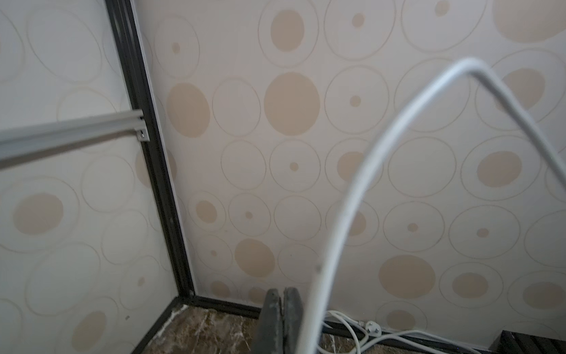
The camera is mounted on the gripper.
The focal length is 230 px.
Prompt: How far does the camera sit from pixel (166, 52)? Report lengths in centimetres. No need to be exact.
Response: 43

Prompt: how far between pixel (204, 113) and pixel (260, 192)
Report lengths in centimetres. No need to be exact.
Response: 19

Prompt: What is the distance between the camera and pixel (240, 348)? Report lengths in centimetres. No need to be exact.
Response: 47

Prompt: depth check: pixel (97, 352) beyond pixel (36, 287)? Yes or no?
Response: yes

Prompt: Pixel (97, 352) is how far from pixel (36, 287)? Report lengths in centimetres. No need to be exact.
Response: 18

